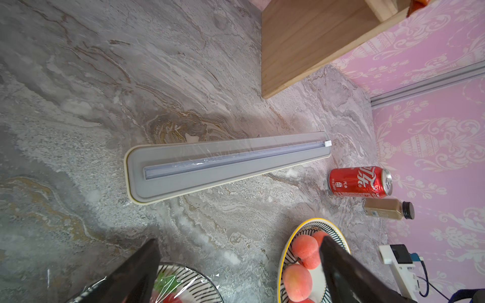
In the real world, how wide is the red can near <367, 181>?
6.2 cm.
